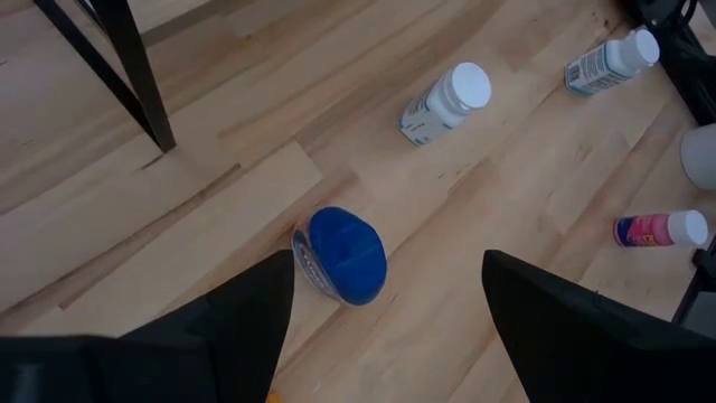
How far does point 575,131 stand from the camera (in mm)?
452

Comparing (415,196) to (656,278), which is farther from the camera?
(656,278)

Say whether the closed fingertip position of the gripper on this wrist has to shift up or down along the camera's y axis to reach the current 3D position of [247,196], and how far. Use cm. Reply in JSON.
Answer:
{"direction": "up", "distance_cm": 2.6}

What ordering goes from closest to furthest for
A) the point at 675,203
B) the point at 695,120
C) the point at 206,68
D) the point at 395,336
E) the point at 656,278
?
the point at 206,68
the point at 395,336
the point at 656,278
the point at 675,203
the point at 695,120

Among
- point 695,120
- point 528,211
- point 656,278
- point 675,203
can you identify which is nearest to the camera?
point 528,211

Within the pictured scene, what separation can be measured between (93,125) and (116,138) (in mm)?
17

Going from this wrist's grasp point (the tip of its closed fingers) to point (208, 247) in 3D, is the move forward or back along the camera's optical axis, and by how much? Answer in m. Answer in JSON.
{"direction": "forward", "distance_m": 0.168}

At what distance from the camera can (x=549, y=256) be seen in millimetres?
407

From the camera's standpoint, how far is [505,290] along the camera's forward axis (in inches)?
3.63

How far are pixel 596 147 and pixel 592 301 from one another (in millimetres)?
478

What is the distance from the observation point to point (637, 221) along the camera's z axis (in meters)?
0.432

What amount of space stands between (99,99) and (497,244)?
0.376 metres

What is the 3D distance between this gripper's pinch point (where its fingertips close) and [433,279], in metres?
0.251

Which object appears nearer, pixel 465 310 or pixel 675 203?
pixel 465 310

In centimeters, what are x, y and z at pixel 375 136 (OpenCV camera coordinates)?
(1.4, -6.6, 34.5)

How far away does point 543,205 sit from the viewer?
41.4 centimetres

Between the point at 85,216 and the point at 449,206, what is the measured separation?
0.304 meters

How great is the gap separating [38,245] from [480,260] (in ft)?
1.193

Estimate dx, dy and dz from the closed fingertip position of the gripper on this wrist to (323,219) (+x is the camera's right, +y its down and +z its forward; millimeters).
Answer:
(-34, -9, 129)

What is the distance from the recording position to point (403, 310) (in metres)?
0.332

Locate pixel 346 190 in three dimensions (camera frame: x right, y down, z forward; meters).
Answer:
(-0.013, -0.013, 0.327)

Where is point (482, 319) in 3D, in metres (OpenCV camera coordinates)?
(0.123, 0.115, 0.362)

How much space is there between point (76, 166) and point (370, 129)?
0.765 ft

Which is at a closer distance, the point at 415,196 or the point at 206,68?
the point at 206,68

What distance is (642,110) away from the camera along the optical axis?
510mm

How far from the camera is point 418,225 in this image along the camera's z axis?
350 millimetres

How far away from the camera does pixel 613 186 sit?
464mm
